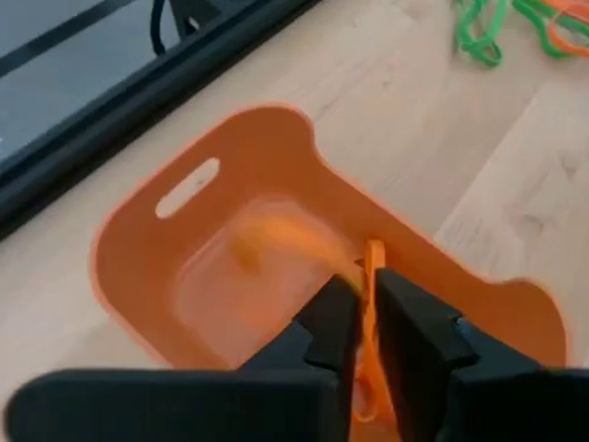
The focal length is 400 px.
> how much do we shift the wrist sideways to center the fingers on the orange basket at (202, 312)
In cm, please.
6.6 to the left
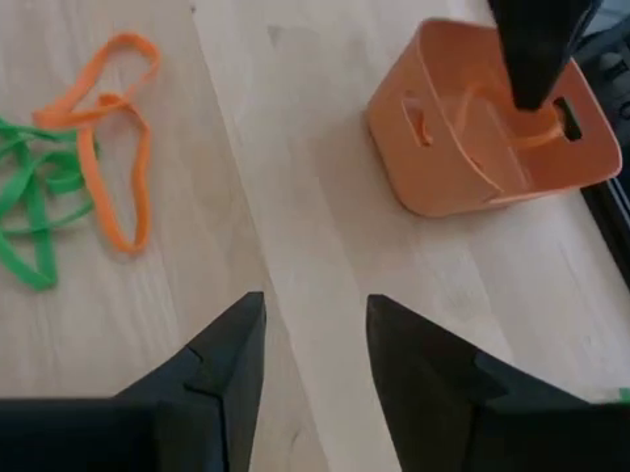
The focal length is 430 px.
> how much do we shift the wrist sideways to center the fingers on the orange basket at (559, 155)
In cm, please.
18.5 to the right
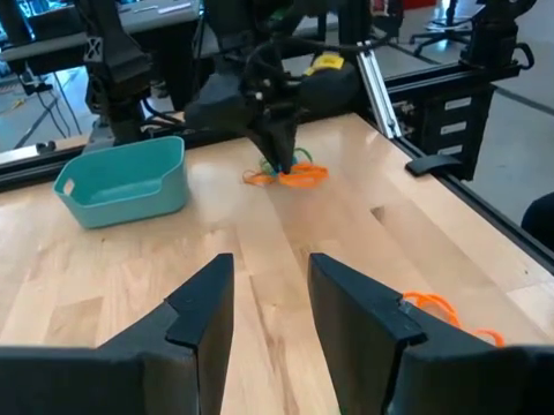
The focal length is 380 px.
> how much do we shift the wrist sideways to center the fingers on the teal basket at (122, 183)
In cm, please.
17.0 to the left
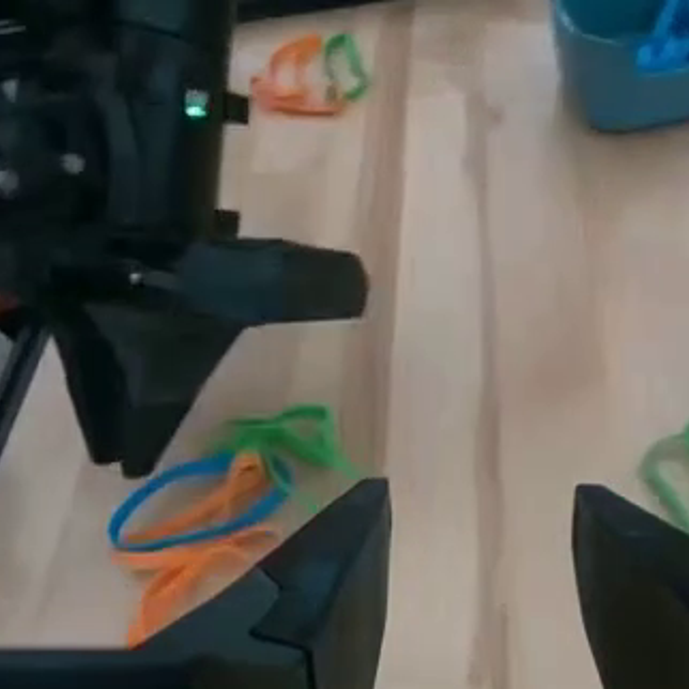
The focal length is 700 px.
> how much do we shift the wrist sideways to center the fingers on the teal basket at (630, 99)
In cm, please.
9.6 to the right
